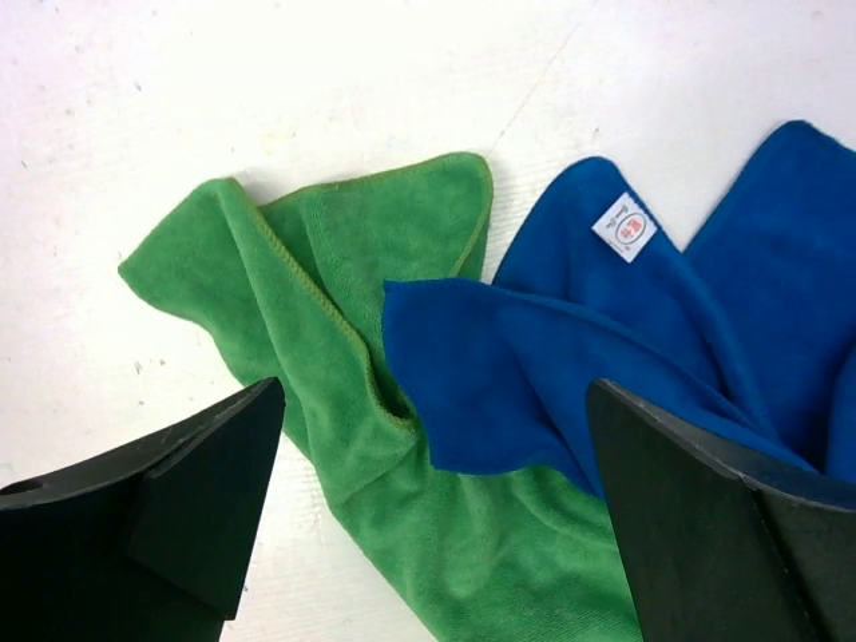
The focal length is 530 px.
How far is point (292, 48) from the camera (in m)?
0.282
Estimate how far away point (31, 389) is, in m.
0.306
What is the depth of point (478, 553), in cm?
26.8
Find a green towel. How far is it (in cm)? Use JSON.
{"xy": [503, 558], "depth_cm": 27.7}
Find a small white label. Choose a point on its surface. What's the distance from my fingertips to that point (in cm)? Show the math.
Where the fingertips would meet: pixel (433, 392), depth ≈ 14.9 cm
Small white label: pixel (625, 226), depth ≈ 26.2 cm
Forward = object depth - fingertip depth = 26.2 - 14.9 = 11.3 cm
Right of the fingertips ≈ 9.4 cm
Down from the fingertips ≈ -6.9 cm
Distance = √(forward² + right² + down²) = √(11.3² + 9.4² + (-6.9)²) = 16.2 cm
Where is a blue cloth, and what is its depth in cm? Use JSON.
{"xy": [729, 333], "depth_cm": 25.6}
